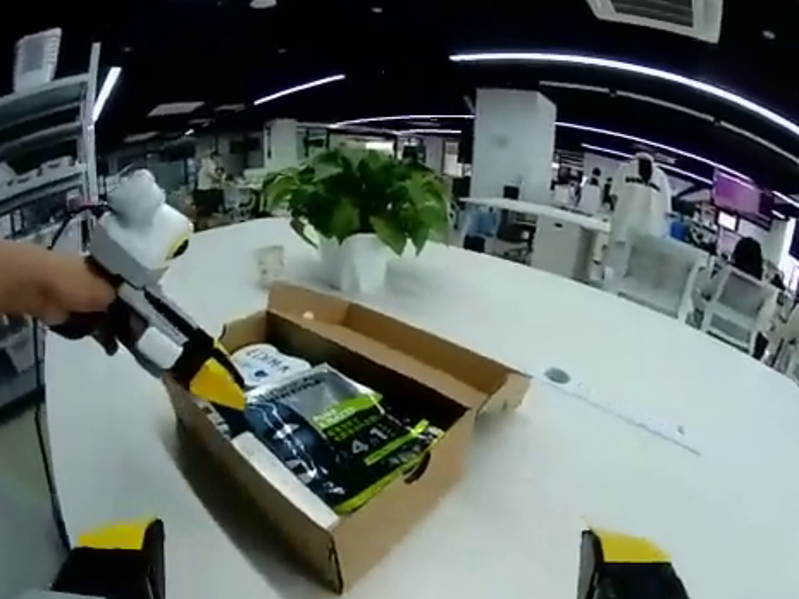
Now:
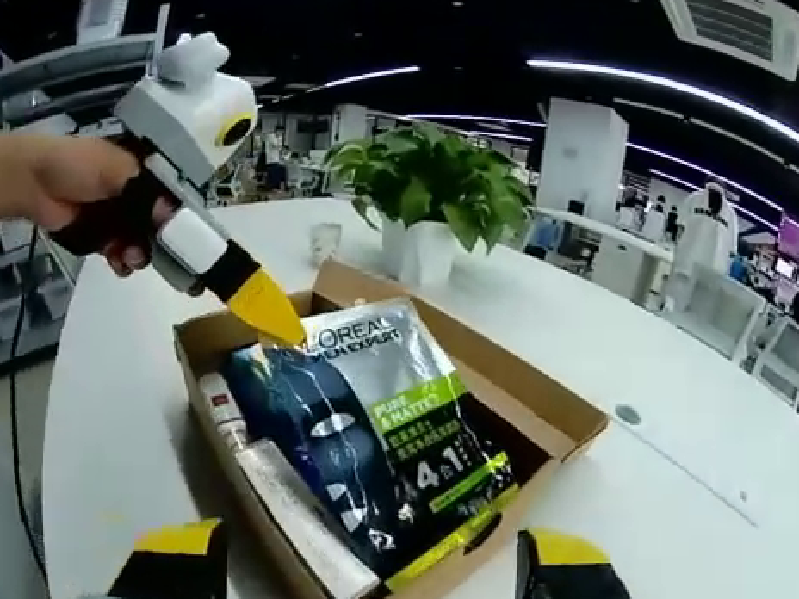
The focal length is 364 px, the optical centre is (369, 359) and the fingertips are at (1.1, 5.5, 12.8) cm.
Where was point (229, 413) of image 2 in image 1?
[216, 419]
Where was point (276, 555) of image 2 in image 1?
[266, 504]
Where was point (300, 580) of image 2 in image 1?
[290, 520]
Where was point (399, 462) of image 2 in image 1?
[336, 443]
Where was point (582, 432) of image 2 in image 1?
[493, 386]
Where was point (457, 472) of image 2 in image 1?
[383, 440]
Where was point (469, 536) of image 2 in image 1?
[405, 473]
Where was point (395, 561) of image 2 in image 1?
[342, 497]
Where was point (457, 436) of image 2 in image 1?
[380, 421]
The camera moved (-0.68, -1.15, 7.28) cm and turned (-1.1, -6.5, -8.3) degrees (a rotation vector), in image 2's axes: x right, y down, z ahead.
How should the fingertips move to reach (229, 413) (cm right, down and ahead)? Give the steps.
Same point in image 1: (216, 419)
Lens distortion: too large to triangulate
Depth ~ 29.0 cm
Right of the camera ~ -11.8 cm
Down from the camera ~ 4.6 cm
From the fingertips = (right, down, depth) - fingertips = (-11.8, 4.6, 29.0) - (1.1, 5.5, 12.8) = (-12.9, -0.9, 16.2) cm
Is that point where the fingertips would close? no
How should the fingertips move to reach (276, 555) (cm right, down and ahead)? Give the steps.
Same point in image 1: (266, 504)
Lens distortion: too large to triangulate
Depth ~ 17.6 cm
Right of the camera ~ -5.2 cm
Down from the camera ~ 10.8 cm
From the fingertips = (right, down, depth) - fingertips = (-5.2, 10.8, 17.6) - (1.1, 5.5, 12.8) = (-6.3, 5.3, 4.8) cm
Is that point where the fingertips would close? no
